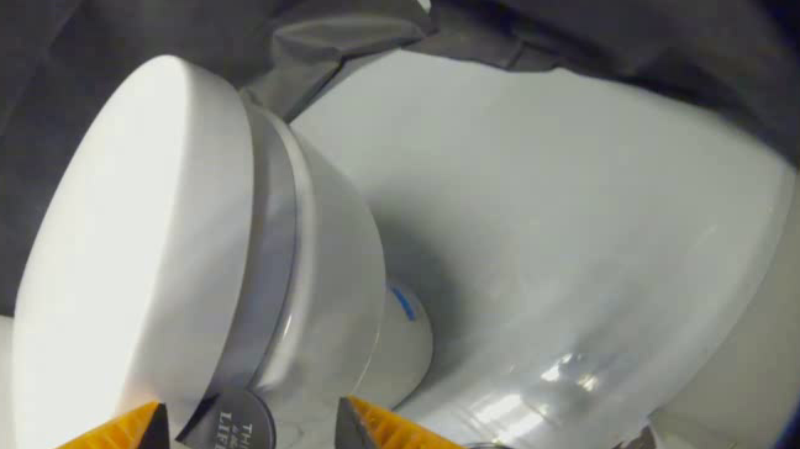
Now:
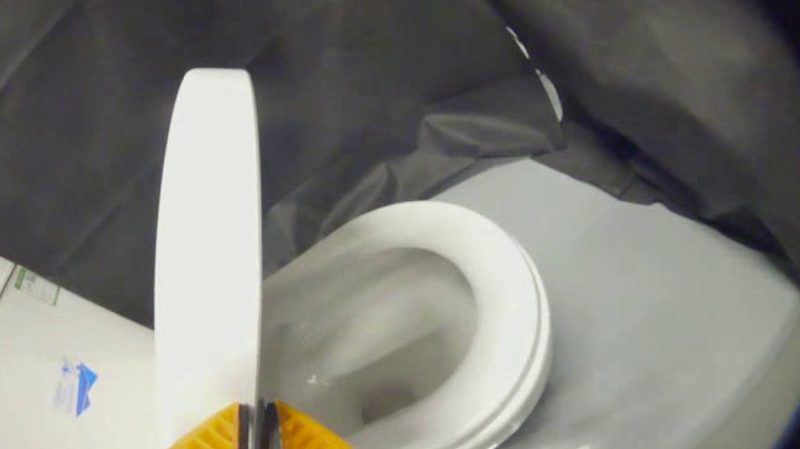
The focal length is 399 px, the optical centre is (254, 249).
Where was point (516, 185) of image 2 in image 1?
[392, 80]
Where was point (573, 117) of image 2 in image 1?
[439, 1]
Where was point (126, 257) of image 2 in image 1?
[4, 247]
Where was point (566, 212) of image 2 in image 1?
[446, 99]
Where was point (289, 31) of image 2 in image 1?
out of view
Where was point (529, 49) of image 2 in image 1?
out of view
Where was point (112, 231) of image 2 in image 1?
out of view
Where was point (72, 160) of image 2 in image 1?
out of view
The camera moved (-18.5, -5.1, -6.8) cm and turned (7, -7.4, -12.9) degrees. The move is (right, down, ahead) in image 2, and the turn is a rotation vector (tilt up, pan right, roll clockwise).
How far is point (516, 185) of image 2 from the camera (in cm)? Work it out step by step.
Match in image 1: (392, 80)
Lens distortion: too large to triangulate
Depth: about 77.7 cm
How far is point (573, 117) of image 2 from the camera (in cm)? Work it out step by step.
Match in image 1: (439, 1)
Lens distortion: too large to triangulate
Depth: about 72.1 cm
